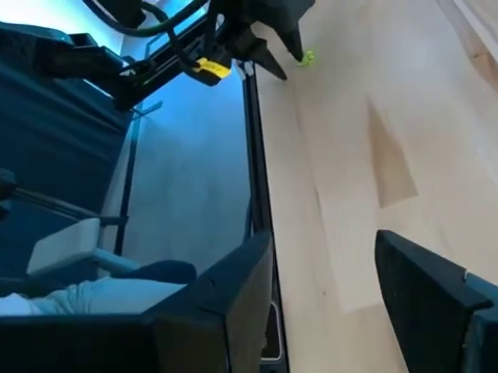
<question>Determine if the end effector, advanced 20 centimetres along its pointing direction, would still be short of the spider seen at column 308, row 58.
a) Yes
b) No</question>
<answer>a</answer>
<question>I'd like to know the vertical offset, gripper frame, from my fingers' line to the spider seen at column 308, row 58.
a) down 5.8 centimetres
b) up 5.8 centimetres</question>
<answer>b</answer>
